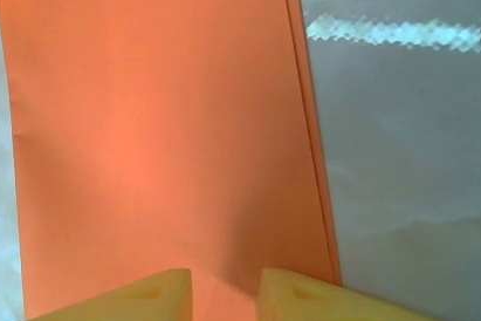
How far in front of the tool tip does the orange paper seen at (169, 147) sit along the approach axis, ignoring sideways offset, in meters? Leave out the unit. 0.020
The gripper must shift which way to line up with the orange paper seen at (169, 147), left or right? left
